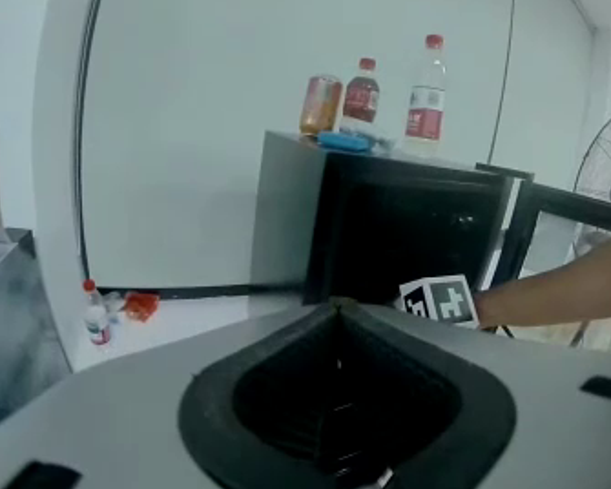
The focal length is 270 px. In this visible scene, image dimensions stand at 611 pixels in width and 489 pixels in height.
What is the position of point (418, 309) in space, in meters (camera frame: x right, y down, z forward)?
(0.134, 0.083, 0.325)

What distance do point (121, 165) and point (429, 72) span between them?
0.808m

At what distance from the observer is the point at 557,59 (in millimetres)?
1167

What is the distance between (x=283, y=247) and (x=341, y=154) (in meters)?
0.189

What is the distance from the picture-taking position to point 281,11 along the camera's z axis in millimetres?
621

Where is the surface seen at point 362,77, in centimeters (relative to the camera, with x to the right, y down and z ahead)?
(9.5, -28.7, 40.7)

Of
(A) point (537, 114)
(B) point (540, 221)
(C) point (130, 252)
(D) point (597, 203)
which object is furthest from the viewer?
(A) point (537, 114)

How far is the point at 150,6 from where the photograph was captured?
1.673 ft

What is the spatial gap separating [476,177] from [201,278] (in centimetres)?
88.2

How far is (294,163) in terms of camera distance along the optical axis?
364 mm

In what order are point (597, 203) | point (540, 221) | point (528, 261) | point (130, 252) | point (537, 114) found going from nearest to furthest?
point (597, 203) → point (540, 221) → point (528, 261) → point (130, 252) → point (537, 114)

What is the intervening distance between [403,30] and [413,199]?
2.699 ft

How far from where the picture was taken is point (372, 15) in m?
0.700

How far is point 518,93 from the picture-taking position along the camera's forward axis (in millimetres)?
1129

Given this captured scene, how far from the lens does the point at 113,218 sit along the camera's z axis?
75.4cm

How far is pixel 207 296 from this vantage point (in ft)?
3.281

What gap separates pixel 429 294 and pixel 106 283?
0.957 metres

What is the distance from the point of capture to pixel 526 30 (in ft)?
3.138

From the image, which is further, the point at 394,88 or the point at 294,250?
the point at 394,88

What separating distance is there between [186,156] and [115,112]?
23.3 centimetres

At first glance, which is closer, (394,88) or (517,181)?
(517,181)

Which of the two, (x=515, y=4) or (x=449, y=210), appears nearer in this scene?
(x=449, y=210)

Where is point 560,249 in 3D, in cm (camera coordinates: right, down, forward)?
(42.0, 3.5, 35.5)
